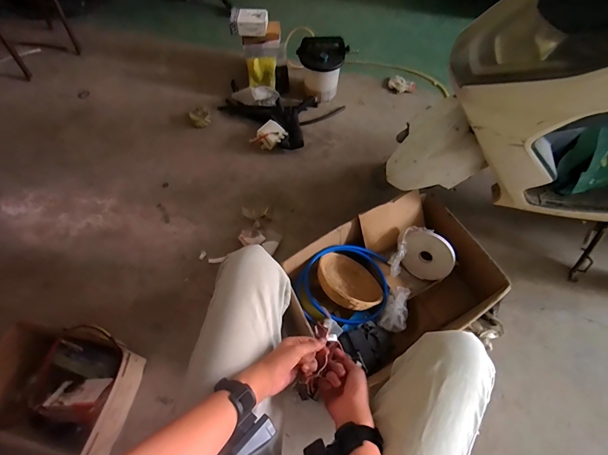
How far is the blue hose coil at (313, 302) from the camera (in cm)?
96.9
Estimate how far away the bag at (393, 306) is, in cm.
92.3
